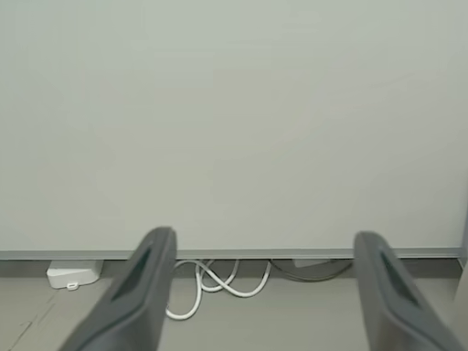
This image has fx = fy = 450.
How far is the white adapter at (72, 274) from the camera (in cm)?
83.2
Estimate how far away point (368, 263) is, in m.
0.10
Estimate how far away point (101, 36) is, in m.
0.60
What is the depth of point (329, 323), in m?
0.72
